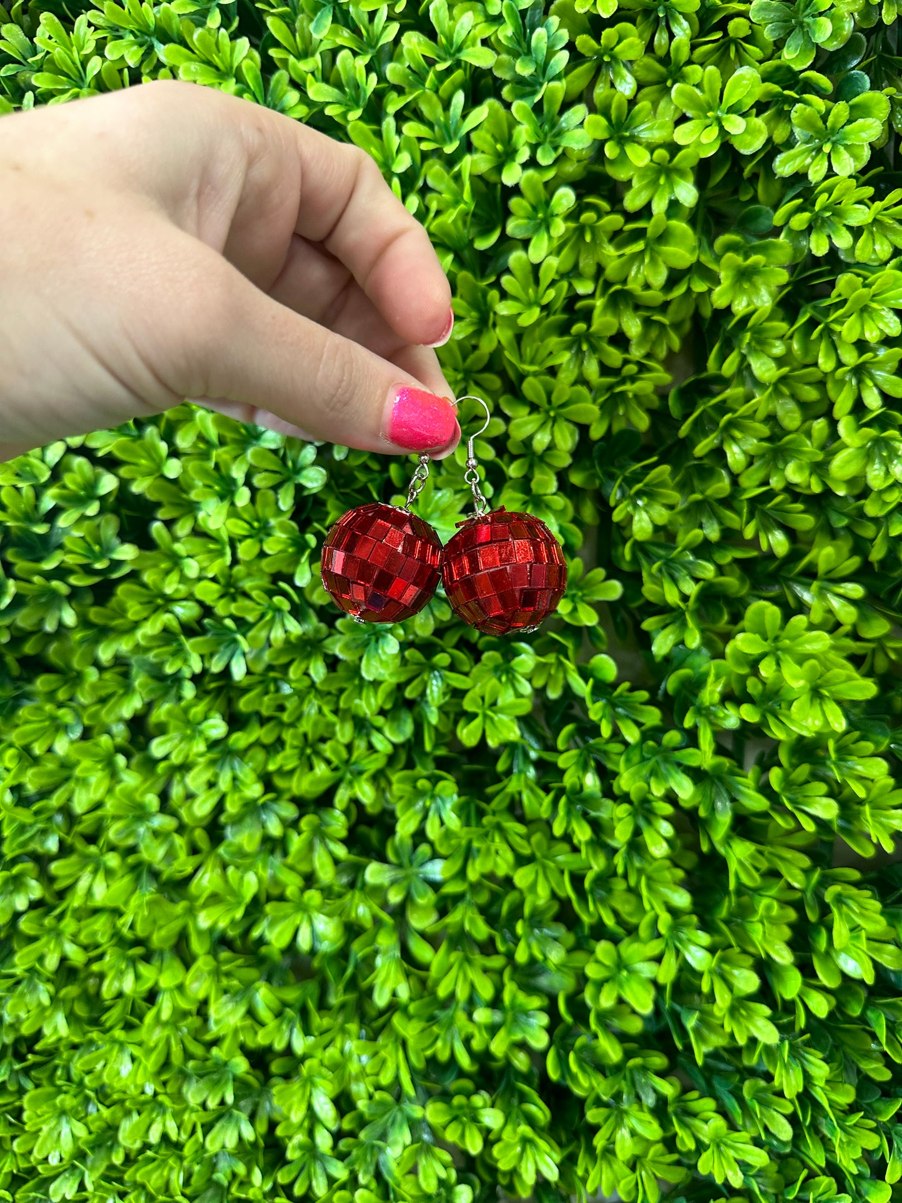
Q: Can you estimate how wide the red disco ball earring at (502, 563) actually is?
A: 2.6 centimeters.
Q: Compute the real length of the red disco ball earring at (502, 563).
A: 5.2 centimeters.
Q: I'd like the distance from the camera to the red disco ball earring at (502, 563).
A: 18.1 centimeters.
